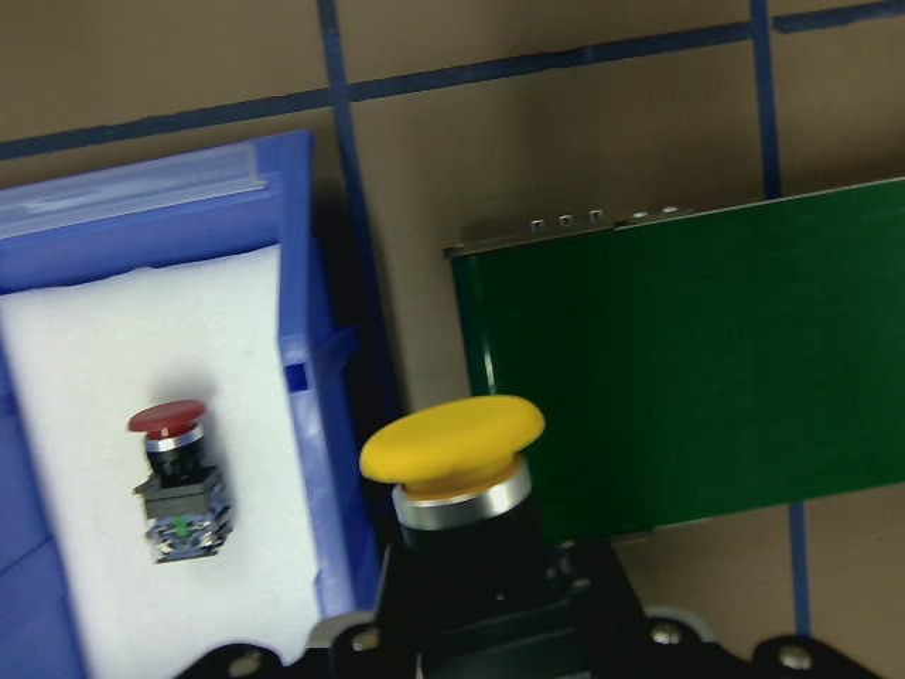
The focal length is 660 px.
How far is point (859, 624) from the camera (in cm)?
41.9
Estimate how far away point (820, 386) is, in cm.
32.7
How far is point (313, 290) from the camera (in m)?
0.288
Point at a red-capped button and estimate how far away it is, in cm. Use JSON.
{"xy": [167, 420], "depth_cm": 32.7}
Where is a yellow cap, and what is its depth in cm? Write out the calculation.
Pixel: (450, 449)
Endpoints: (362, 469), (542, 429)
Span in the image = √((542 - 362)² + (469 - 429)²) = 184 px
Physical span ≈ 4.3 cm
Distance from the camera = focal length · physical span / span in the image = 660 · 4.3 / 184 = 15.4 cm
